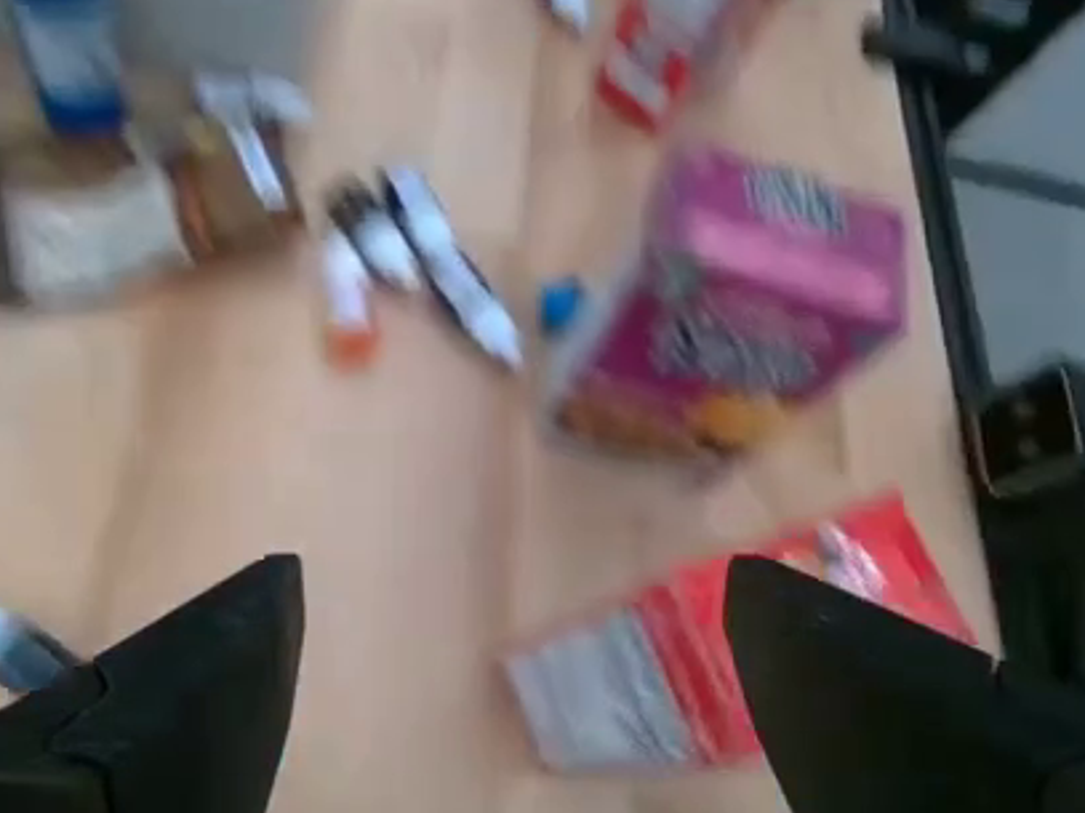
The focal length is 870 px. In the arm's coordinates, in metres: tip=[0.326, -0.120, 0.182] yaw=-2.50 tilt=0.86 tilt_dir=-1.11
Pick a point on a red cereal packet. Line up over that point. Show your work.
Red cereal packet: pixel (627, 686)
Where the gripper would land: (354, 787)
Error right in the image: about 0.053 m
Error up in the image: about 0.013 m
Image right, in the arm's axes = (cos(yaw), sin(yaw)) = (cos(-2.50), sin(-2.50)) = (-0.801, -0.598)
Image up, in the arm's axes = (-sin(yaw), cos(yaw)) = (0.598, -0.801)
Move = error right * image right + error up * image up = 0.053 * (-0.801, -0.598) + 0.013 * (0.598, -0.801) = (-0.035, -0.042) m
Goal = tip + move = (0.326, -0.120) + (-0.035, -0.042) = (0.291, -0.162) m
Length of the move = sqrt((-0.035)^2 + (-0.042)^2) = 0.055 m
Lined up before moving (within 0.02 m)? 0.055 >= 0.02, so no
